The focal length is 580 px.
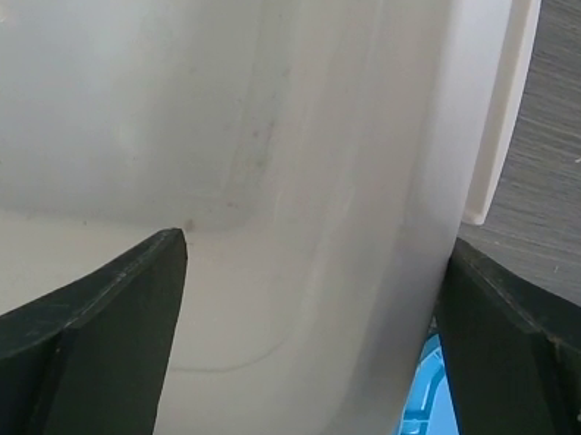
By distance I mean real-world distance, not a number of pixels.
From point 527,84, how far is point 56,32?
0.25 meters

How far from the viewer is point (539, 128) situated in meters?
0.32

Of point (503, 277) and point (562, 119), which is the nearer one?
point (503, 277)

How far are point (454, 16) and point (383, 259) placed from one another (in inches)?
2.15

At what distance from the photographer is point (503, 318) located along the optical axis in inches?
3.64

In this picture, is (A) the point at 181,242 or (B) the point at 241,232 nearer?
(A) the point at 181,242

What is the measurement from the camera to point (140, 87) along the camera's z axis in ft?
0.94

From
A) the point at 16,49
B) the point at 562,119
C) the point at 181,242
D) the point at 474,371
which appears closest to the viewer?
the point at 474,371

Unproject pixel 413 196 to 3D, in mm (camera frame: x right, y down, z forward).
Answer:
(27, -5, 124)

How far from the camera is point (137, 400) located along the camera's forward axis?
118 millimetres

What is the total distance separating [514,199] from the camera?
1.073 ft

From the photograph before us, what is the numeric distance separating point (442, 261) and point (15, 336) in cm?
8.5

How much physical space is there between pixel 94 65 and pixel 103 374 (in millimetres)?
220

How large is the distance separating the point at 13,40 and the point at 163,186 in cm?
10.0

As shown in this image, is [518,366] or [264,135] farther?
[264,135]

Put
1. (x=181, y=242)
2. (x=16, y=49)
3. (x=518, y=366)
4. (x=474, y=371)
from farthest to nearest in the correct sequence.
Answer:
(x=16, y=49)
(x=181, y=242)
(x=474, y=371)
(x=518, y=366)

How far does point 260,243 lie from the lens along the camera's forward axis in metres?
0.30

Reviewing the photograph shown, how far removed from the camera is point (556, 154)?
324 mm

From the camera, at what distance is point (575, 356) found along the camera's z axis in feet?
0.23

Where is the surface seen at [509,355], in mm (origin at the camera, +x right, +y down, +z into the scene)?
(35, 22, 91)

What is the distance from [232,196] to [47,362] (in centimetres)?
22.7

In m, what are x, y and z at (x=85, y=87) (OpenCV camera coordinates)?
(-0.101, -0.065, 0.284)

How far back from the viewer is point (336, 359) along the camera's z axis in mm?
134
